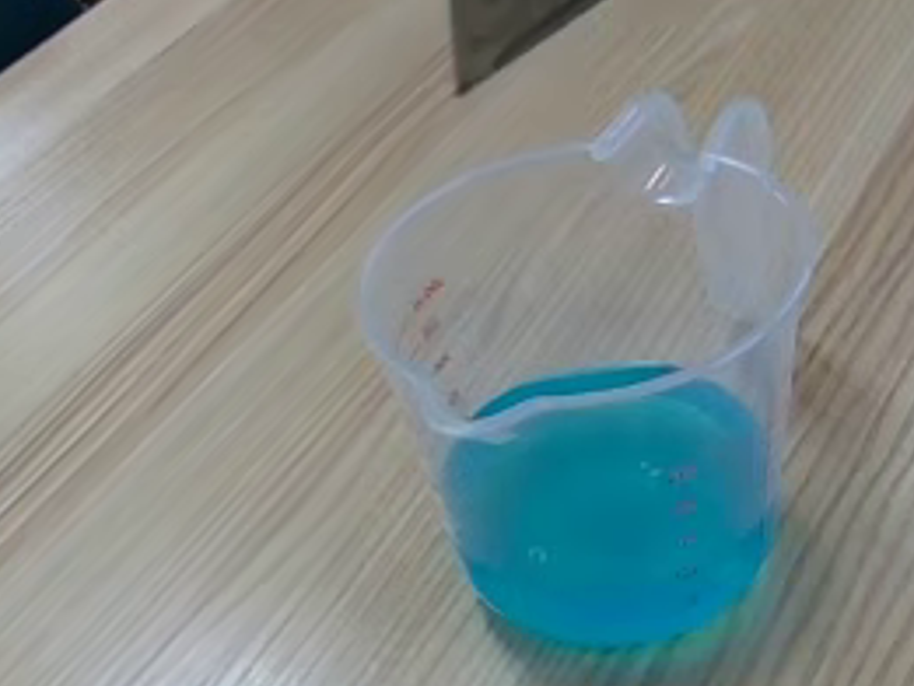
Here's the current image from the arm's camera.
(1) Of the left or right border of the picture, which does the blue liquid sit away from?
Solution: Left.
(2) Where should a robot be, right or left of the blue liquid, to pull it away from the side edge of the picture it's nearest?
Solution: Left.
